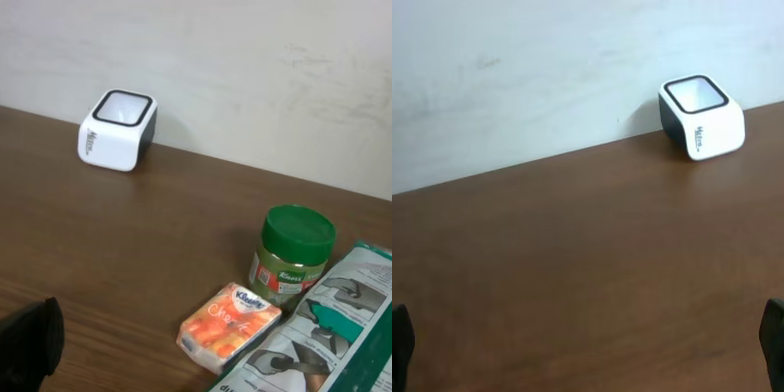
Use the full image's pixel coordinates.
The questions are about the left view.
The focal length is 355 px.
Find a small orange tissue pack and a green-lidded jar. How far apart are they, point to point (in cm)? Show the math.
Small orange tissue pack: at (230, 320), depth ≈ 28.7 cm
Green-lidded jar: at (296, 256), depth ≈ 30.4 cm
Difference across the image ≈ 7.6 cm
Depth difference = 30.4 - 28.7 = 1.7 cm
Distance = sqrt(difference across the image^2 + depth difference^2) = sqrt(7.6^2 + 1.7^2) = 7.8 cm
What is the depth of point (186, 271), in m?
0.366
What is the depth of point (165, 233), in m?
0.417
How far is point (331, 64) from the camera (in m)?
0.541
